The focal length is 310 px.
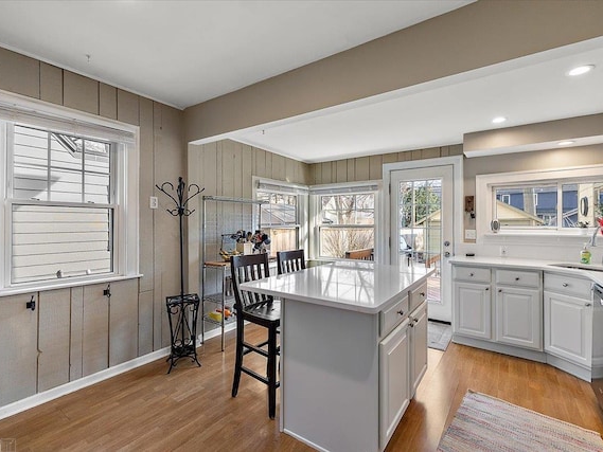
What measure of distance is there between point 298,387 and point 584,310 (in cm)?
246

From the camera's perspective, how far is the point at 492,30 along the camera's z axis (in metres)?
1.55

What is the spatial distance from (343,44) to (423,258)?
3091 mm

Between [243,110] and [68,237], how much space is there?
1743 millimetres

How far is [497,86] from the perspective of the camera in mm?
2313

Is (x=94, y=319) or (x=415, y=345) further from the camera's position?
(x=94, y=319)

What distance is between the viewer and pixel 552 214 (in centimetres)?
336

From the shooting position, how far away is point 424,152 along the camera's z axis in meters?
4.12

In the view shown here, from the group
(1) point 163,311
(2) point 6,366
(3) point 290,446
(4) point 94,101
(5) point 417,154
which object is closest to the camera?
(3) point 290,446

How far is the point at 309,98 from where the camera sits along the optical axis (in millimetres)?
2226

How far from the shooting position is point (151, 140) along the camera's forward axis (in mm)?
2916

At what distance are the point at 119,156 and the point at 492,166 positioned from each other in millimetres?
3992

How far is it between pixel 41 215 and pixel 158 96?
1.40m

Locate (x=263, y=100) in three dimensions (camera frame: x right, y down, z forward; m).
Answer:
(-0.31, -1.03, 2.50)

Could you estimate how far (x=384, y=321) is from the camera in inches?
63.9

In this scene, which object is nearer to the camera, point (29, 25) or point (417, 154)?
point (29, 25)

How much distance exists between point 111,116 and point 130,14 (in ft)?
3.76

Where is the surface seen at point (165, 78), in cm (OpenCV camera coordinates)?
(-110, -120, 251)

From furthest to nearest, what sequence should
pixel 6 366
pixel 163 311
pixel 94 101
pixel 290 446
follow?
pixel 163 311 > pixel 94 101 > pixel 6 366 > pixel 290 446

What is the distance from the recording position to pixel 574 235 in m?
3.11

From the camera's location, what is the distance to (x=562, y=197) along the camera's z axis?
3.30 metres

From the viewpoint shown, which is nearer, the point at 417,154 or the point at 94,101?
the point at 94,101

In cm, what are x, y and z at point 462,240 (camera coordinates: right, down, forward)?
(203, 19, 381)
